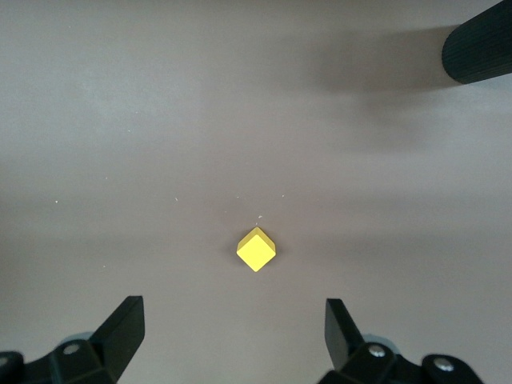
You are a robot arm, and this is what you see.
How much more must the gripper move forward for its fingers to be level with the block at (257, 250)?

353 mm

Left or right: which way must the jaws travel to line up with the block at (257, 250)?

right

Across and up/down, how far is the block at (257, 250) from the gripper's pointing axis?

right: 13 mm and down: 77 mm

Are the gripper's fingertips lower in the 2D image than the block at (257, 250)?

yes

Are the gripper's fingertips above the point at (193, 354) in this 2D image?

yes

